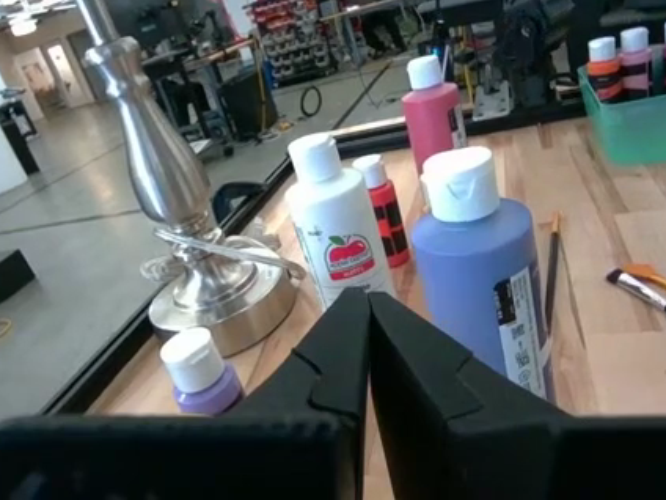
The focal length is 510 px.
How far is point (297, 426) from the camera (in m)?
0.035
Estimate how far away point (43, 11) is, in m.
4.503
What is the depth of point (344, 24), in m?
4.300
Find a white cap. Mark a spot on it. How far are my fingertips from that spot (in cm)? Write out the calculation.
Where the fingertips would meet: pixel (367, 310), depth ~ 11.0 cm
White cap: pixel (461, 186), depth ~ 20.9 cm
Forward = object depth - fingertip depth = 20.9 - 11.0 = 9.9 cm
Right of the fingertips ~ 4.8 cm
Down from the fingertips ~ -3.4 cm
Total distance = sqrt(forward**2 + right**2 + down**2) = sqrt(9.9**2 + 4.8**2 + (-3.4)**2) = 11.5 cm
